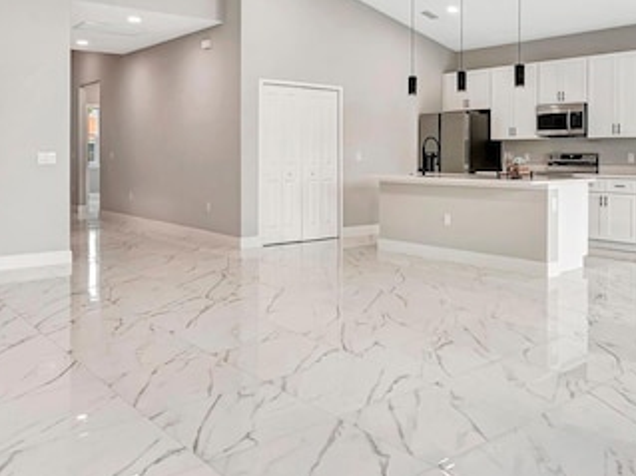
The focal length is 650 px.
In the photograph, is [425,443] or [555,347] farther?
[555,347]

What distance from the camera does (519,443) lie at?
2.40m

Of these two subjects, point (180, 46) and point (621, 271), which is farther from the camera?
point (180, 46)

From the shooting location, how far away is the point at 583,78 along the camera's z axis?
7.55 meters

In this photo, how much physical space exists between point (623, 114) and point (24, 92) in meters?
6.39

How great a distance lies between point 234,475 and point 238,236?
566cm

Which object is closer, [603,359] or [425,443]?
[425,443]

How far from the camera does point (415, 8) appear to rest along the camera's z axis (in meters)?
8.37

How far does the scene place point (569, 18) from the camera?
7432 mm

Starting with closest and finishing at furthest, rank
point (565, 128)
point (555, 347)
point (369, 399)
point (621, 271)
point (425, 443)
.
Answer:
point (425, 443)
point (369, 399)
point (555, 347)
point (621, 271)
point (565, 128)

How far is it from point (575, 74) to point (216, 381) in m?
6.34

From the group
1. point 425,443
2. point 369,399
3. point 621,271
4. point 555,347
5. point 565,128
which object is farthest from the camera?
point 565,128

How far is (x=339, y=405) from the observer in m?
2.87

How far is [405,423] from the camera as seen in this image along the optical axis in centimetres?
265

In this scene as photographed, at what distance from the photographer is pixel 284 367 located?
135 inches

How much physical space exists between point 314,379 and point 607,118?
19.0ft

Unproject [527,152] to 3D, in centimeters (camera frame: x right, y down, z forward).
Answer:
(297, -121, 873)

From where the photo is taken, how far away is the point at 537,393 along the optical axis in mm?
2881

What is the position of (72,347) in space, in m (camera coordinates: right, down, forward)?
(-1.36, 0.62, 3.99)

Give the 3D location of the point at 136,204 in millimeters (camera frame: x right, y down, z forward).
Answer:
(-2656, -529, 10317)

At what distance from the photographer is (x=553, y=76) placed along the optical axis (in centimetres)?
788

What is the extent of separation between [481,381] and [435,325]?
3.53 feet

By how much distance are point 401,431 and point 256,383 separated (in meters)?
0.89
